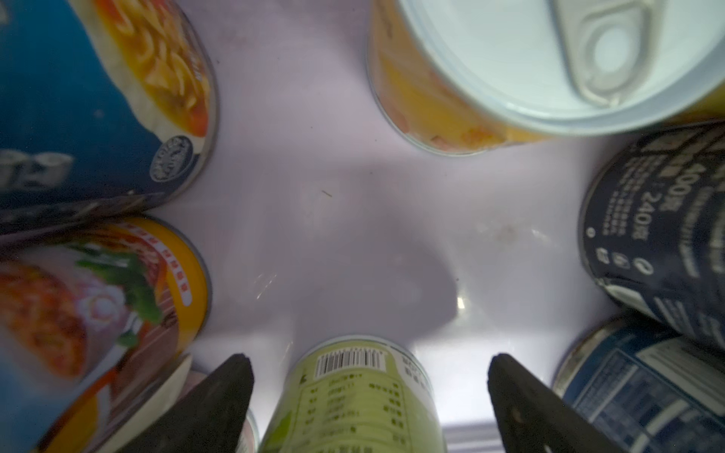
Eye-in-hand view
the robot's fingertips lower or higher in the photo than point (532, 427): Higher.
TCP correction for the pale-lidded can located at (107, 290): 6.9 centimeters to the left, 4.3 centimeters up.
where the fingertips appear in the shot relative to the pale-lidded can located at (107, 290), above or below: Below.
